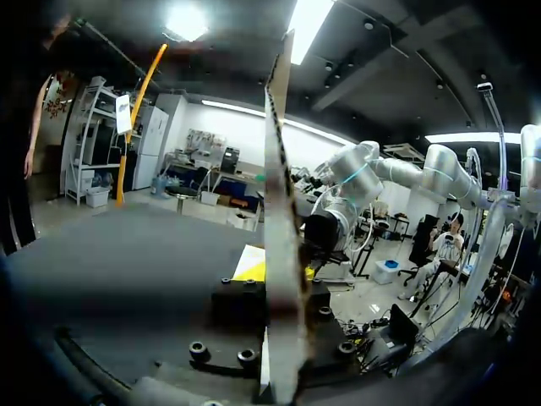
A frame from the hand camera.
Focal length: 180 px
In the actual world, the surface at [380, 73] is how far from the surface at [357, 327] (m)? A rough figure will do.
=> Close to 3.6 m.
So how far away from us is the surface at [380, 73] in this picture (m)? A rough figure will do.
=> Estimated at 2.1 m.
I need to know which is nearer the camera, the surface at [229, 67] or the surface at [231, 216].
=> Should be the surface at [231, 216].
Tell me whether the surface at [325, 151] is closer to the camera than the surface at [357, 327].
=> No
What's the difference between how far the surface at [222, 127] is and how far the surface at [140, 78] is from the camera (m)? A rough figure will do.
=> 2.0 m more distance.
